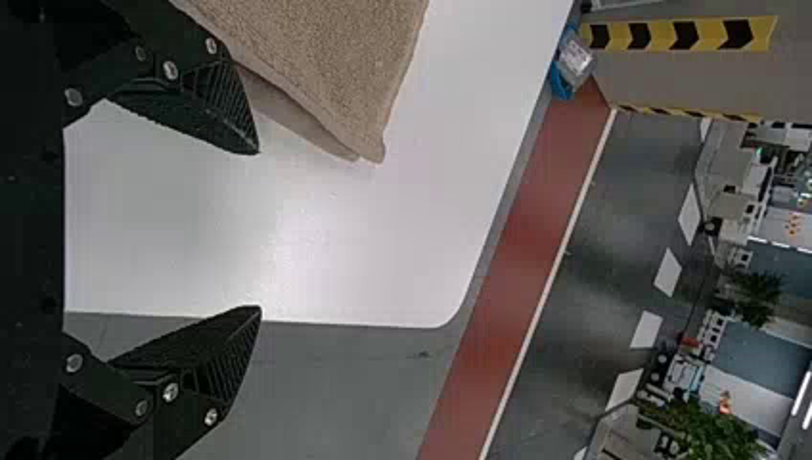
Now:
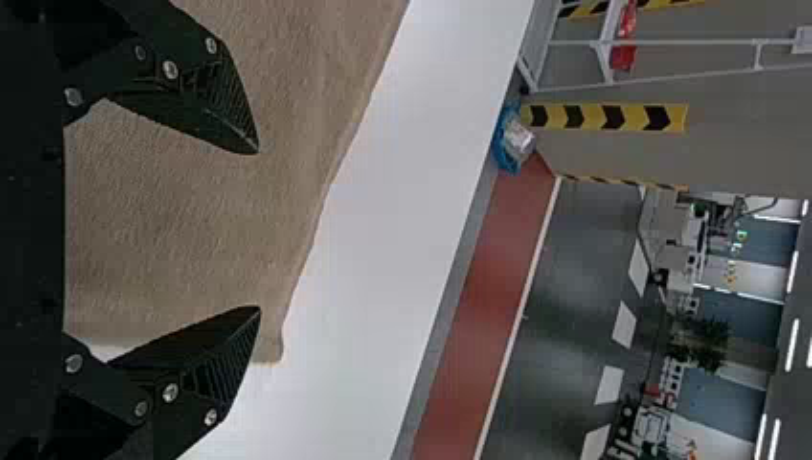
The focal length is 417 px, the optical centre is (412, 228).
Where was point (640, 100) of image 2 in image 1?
[719, 14]
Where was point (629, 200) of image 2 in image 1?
[688, 141]
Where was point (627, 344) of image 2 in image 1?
[669, 291]
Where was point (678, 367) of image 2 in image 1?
[721, 320]
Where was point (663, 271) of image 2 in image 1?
[716, 220]
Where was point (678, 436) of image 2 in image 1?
[712, 385]
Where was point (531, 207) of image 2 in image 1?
[582, 140]
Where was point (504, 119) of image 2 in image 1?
[563, 39]
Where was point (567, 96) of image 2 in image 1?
[634, 13]
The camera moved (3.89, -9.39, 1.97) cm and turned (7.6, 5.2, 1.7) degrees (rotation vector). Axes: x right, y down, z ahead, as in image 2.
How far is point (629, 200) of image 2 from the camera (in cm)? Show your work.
In image 1: (688, 141)
Lens distortion: small
Without the rotation = (688, 141) rotated by (-7.6, -5.2, -1.7) degrees = (630, 194)
Shift in y = 194 - 200 = -6 px, too small to triangulate
Depth by eye ≈ 527.8 cm
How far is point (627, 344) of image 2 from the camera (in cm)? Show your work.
In image 1: (669, 291)
Lens distortion: small
Without the rotation = (669, 291) rotated by (-7.6, -5.2, -1.7) degrees = (628, 337)
Shift in y = 337 - 344 = -7 px, too small to triangulate
Depth by eye ≈ 707.7 cm
